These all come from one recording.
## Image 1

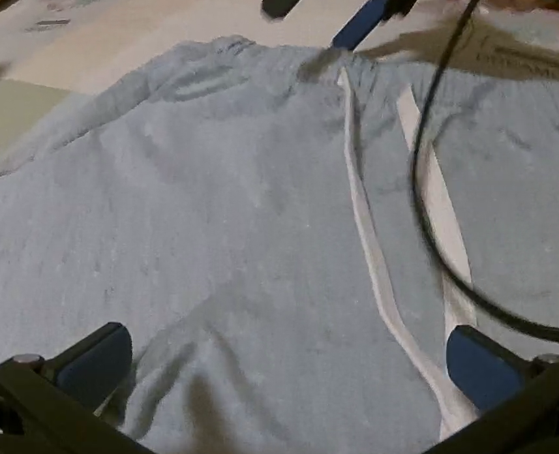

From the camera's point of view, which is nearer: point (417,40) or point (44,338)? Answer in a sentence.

Point (44,338) is closer.

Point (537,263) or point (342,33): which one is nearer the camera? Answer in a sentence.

Point (537,263) sits closer.

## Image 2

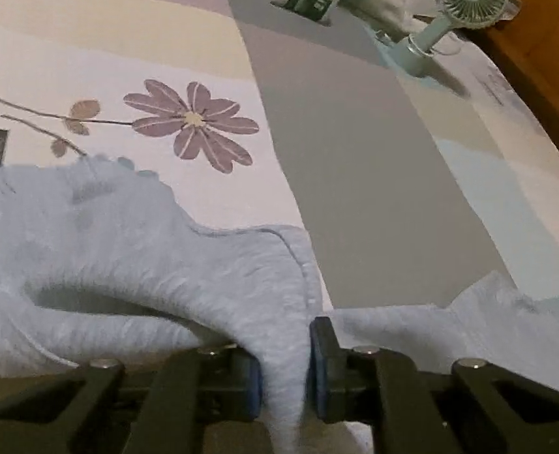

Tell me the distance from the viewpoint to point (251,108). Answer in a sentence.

Point (251,108) sits about 41.5 cm away.

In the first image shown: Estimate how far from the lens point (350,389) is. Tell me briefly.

Close to 18.2 cm.

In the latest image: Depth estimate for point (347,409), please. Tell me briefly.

Close to 9.7 cm.

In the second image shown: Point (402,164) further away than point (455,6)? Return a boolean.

False

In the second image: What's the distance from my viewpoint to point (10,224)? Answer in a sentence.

I'd estimate 16.7 cm.

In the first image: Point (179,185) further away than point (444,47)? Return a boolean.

False

